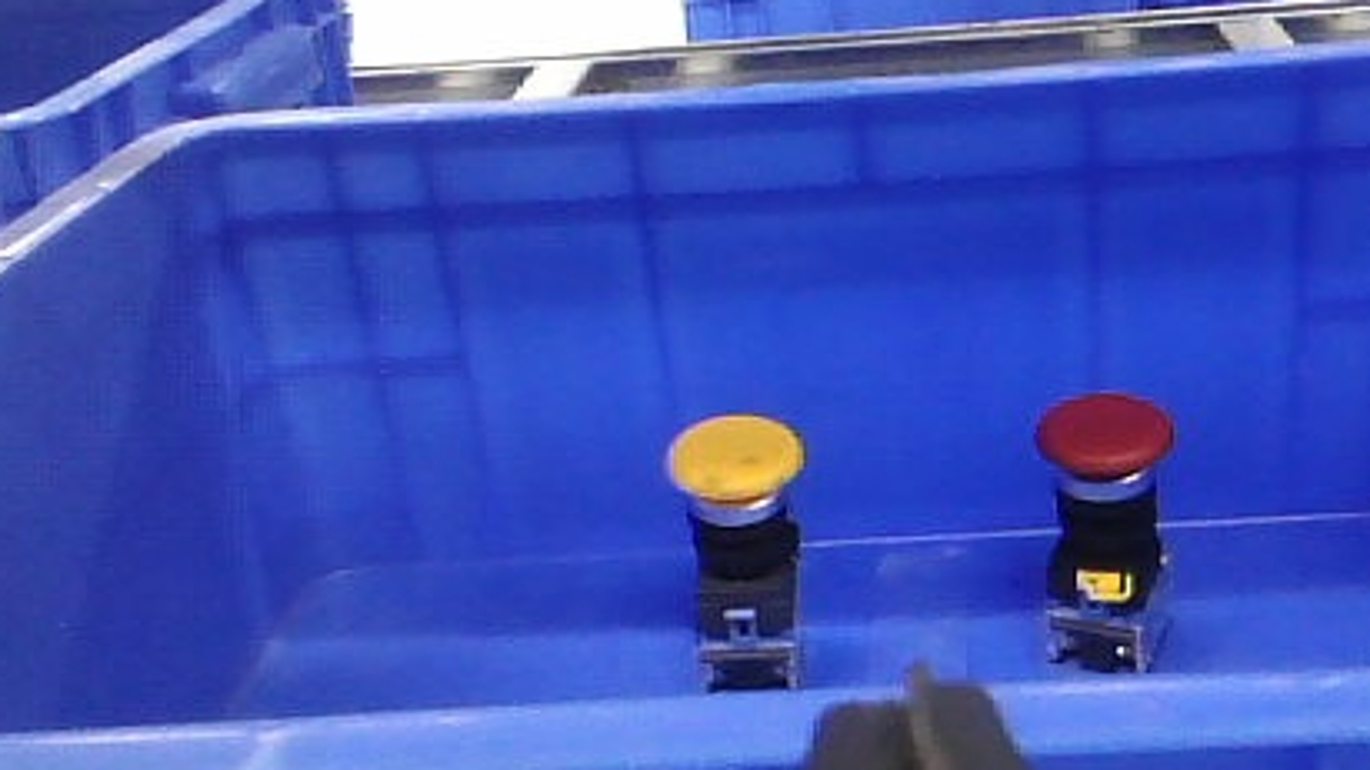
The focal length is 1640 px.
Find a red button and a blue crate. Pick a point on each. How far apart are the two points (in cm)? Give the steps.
Red button: pixel (1105, 435), depth ≈ 46.4 cm
Blue crate: pixel (325, 758), depth ≈ 21.5 cm
Offset in the image plane ≈ 14.0 cm
Depth offset = 46.4 - 21.5 = 24.9 cm
Total distance = √(offset in the image plane² + depth offset²) = √(14.0² + 24.9²) = 28.6 cm
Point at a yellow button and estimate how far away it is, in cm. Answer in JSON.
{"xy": [738, 461], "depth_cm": 46.5}
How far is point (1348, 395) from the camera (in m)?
0.535
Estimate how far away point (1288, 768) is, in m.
0.214
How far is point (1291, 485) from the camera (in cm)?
54.9
